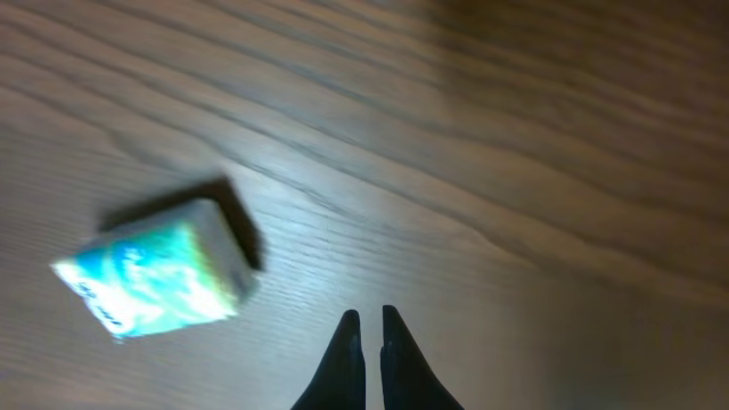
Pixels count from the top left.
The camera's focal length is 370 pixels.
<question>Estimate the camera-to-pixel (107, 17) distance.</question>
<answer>about 0.14 meters</answer>
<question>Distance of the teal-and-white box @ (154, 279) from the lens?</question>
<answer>about 0.16 meters</answer>
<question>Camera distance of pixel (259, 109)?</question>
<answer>about 0.16 meters</answer>
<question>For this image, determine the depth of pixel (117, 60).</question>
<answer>about 0.15 meters</answer>
